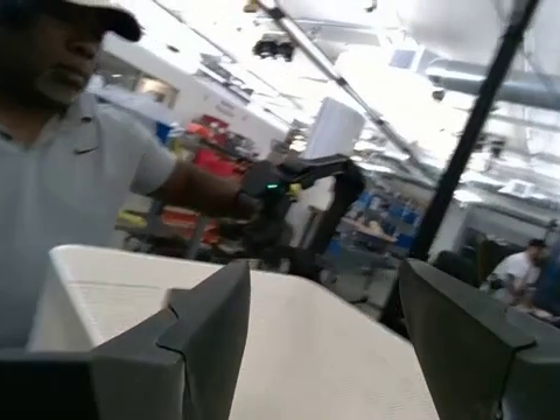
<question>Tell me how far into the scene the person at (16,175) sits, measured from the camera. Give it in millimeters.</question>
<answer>Approximately 515 mm.</answer>
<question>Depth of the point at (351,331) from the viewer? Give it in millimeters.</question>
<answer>About 418 mm.</answer>
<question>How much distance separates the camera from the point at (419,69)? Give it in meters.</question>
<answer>Estimated at 3.558 m.</answer>
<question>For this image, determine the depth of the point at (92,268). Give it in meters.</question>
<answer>I'd say 0.291 m.</answer>
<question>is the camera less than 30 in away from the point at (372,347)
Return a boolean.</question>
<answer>True</answer>
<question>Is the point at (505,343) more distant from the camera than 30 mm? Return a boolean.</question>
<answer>True</answer>
